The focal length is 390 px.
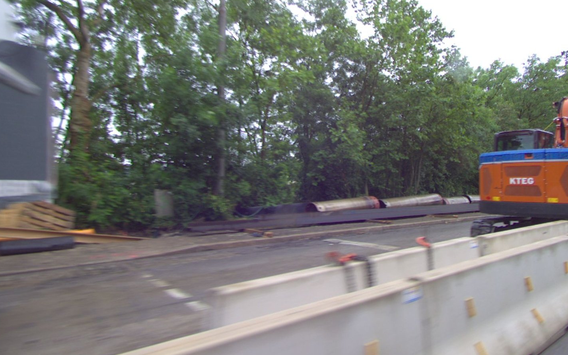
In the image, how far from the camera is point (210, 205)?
39.8 ft

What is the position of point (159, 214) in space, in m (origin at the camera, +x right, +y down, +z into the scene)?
(-3.72, 1.05, 11.93)

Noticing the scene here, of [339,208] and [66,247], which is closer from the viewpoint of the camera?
[66,247]

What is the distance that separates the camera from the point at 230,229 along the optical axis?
10.9m

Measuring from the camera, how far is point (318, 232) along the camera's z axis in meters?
10.6

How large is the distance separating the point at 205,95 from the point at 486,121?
2092 centimetres

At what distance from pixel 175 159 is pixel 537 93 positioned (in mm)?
31031

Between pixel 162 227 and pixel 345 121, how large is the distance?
848 cm

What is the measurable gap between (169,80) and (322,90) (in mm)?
6936

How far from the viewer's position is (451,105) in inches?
768

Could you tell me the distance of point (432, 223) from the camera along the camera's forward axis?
13980 millimetres

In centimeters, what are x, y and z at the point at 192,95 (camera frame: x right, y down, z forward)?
(-267, -233, 1166)

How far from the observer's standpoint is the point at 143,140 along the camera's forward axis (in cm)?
1271

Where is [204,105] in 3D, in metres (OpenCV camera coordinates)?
(-2.37, -2.06, 11.90)

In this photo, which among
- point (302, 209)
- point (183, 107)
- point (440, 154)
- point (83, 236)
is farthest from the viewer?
point (440, 154)

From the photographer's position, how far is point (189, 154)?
48.8ft

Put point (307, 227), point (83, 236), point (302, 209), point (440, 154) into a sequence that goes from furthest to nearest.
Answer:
point (440, 154)
point (302, 209)
point (307, 227)
point (83, 236)

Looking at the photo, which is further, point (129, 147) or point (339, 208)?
point (339, 208)

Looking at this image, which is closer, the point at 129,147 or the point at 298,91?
the point at 129,147

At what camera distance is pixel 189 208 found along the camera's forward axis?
41.2 ft

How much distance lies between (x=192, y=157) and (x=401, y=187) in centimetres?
1161

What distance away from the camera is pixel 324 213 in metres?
12.7

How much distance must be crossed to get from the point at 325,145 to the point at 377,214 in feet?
14.7
